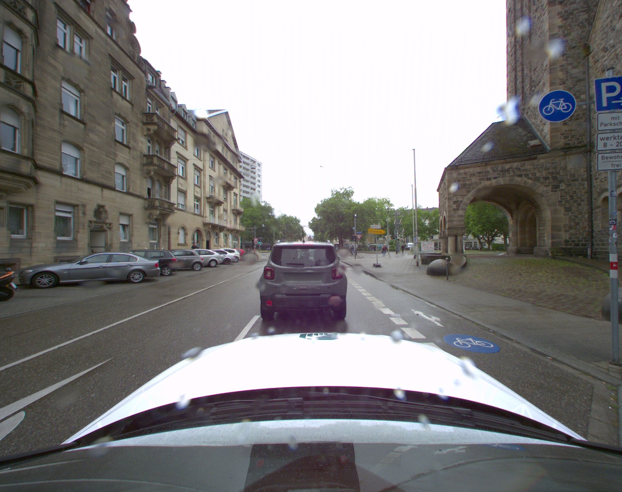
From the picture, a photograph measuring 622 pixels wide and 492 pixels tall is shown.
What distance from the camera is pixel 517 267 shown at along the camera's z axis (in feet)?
38.0

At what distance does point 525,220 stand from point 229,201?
38834 millimetres

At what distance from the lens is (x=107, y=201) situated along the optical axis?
16.2 metres

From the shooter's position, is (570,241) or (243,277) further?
(570,241)

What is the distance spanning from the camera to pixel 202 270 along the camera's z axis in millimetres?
17238

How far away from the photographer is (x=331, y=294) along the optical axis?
4.44 metres

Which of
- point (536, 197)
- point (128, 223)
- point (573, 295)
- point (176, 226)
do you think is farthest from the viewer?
point (176, 226)

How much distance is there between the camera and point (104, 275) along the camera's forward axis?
10051 millimetres

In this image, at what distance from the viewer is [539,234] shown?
50.6ft

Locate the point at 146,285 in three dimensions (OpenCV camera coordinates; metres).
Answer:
(-7.72, 1.83, 10.63)

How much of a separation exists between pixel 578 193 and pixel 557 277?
8764 millimetres

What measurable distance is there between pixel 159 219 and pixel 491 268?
25.9 m

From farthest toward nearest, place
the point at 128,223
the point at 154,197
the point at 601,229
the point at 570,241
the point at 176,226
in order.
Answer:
1. the point at 176,226
2. the point at 154,197
3. the point at 128,223
4. the point at 570,241
5. the point at 601,229

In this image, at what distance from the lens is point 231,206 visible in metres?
41.3

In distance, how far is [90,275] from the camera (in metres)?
9.77

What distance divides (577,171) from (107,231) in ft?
99.0

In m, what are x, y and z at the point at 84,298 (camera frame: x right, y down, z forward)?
(-7.76, 1.77, 7.81)

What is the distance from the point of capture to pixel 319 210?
2869 inches

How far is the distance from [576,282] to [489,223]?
195 feet

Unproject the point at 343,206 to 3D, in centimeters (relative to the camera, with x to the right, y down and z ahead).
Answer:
(901, -1240, 7576)

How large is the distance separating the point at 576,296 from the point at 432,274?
5.09m

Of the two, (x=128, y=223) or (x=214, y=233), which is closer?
(x=128, y=223)
